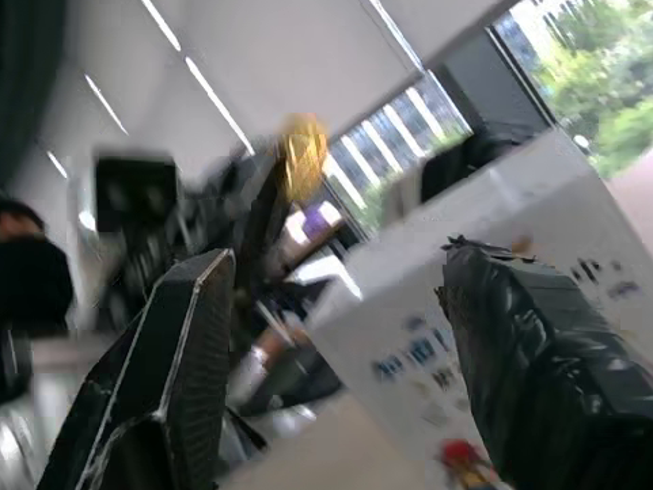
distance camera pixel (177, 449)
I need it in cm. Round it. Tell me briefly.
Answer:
Pixel (177, 449) lies at roughly 6 cm from the camera.
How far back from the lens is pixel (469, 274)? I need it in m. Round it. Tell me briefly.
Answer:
The camera is separated from pixel (469, 274) by 0.09 m.
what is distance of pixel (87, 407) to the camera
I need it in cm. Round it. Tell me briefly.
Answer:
The camera sees pixel (87, 407) at a depth of 6 cm.
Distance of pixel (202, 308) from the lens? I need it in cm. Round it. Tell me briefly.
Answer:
Seen from the camera, pixel (202, 308) lies at a depth of 8 cm.
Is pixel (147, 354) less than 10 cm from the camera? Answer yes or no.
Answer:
Yes.
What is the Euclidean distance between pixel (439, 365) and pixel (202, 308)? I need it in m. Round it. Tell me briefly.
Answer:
From pixel (439, 365) to pixel (202, 308) it is 0.23 m.
